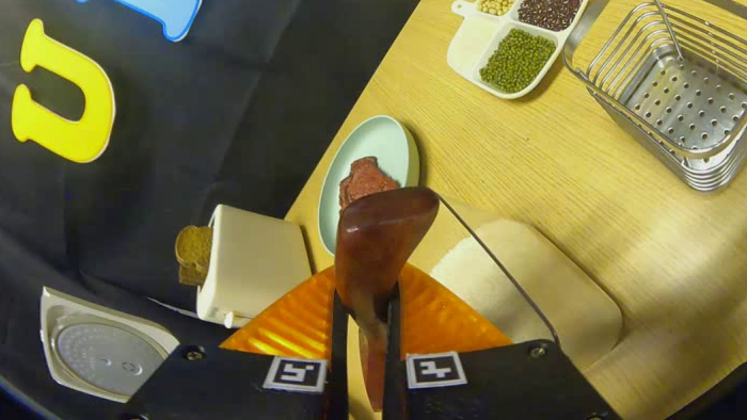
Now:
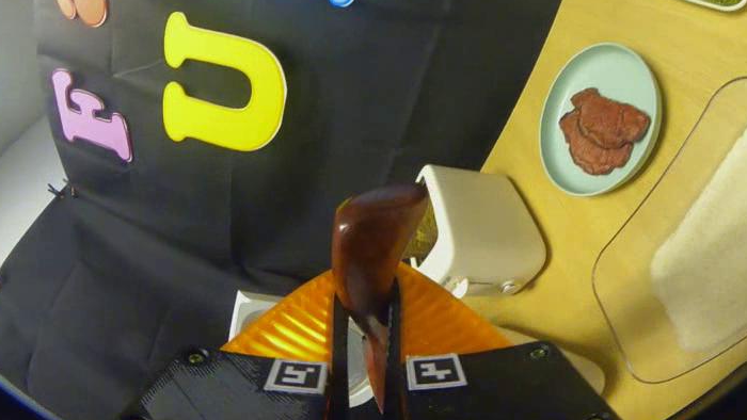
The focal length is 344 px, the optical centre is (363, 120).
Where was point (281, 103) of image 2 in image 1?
[109, 124]
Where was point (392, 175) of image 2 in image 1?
[206, 205]
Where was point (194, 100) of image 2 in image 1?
[38, 106]
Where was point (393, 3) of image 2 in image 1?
[221, 45]
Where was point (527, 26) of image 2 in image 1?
[343, 82]
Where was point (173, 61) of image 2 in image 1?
[26, 64]
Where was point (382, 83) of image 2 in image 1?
[195, 119]
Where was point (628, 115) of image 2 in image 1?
[389, 190]
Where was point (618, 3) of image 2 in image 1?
[425, 74]
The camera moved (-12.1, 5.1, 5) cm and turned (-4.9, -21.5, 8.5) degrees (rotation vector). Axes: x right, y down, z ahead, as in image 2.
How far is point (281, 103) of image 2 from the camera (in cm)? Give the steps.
Same point in image 1: (109, 124)
Lens distortion: too large to triangulate
Depth by eye: about 69.9 cm
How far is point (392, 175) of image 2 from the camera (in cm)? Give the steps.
Same point in image 1: (206, 205)
Lens distortion: too large to triangulate
Depth by eye: about 76.2 cm
